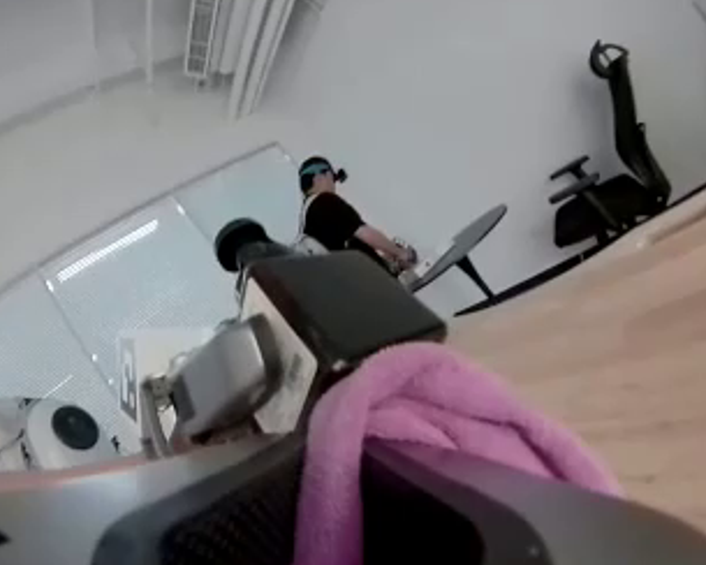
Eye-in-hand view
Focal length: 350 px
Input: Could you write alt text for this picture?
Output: A tilted wrist-camera view of a gripper with a pink cloth, with a person at a small table and an office chair in the background.
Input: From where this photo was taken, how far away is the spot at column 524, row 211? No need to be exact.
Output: Looks like 2.1 m.
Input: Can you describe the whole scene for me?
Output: The view is tilted in a bright, white-walled room, with a dark gripper and a fluffy pink cloth up close beside a light wooden surface. Further back, a person in a black top and headgear is working at a small table, and a black office chair stands by the wall. Large glass panels and part of a white machine with a dark round spot are on the left.
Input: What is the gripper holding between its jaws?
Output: A pink cloth
